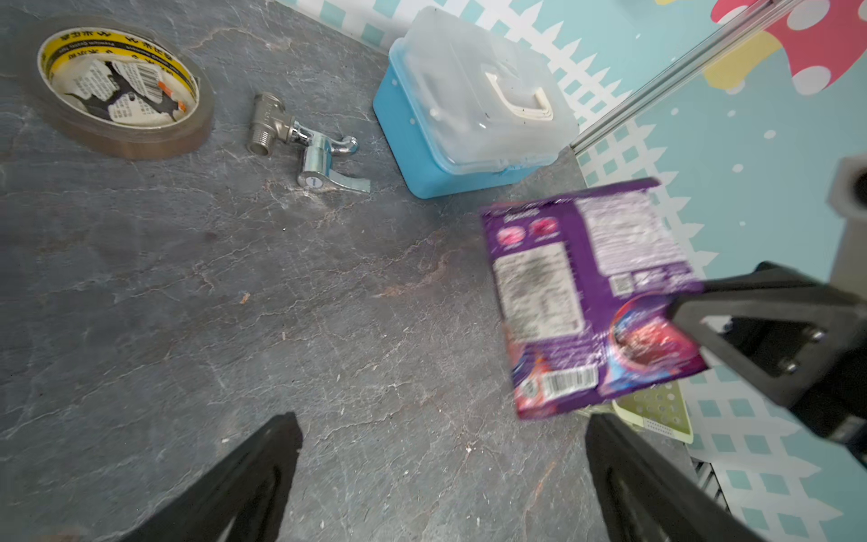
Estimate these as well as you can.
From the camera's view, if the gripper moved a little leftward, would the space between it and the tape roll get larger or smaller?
Smaller.
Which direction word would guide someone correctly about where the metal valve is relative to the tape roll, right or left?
Right.
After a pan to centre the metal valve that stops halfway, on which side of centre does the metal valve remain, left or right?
Left.
